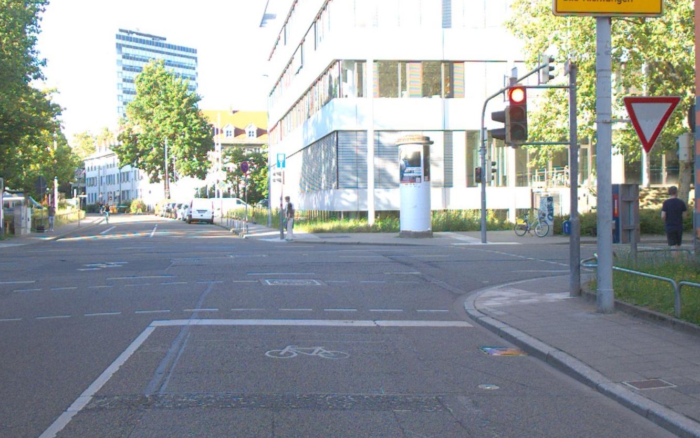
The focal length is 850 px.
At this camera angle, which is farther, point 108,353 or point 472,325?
point 472,325

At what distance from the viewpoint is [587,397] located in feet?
24.0

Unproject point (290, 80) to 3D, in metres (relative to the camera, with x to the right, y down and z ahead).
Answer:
(-5.02, -11.13, 71.50)

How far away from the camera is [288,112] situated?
242ft

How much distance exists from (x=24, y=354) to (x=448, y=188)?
40.2 meters

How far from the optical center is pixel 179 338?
9.79 metres

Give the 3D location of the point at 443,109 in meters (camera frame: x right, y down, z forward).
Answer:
(5.27, -5.85, 47.89)

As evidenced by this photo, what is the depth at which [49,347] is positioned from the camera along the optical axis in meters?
9.56

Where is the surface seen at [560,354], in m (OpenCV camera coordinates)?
(2.17, 1.34, 8.89)

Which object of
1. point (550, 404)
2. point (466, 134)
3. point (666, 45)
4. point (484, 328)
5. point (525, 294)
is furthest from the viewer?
point (466, 134)

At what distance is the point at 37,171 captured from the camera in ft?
191

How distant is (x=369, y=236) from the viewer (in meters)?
36.4

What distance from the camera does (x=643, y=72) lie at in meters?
41.7

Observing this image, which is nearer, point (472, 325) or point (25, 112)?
point (472, 325)

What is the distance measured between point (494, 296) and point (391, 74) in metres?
39.2

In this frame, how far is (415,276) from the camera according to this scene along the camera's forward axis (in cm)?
1823

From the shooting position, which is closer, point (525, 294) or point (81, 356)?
point (81, 356)

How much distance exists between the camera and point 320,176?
2125 inches

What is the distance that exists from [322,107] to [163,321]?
42854mm

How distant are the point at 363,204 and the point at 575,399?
132 ft

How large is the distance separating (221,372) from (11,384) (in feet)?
6.18

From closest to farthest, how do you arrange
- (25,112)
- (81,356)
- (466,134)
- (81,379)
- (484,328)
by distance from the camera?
(81,379) < (81,356) < (484,328) < (25,112) < (466,134)

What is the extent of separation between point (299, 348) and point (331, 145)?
4007cm
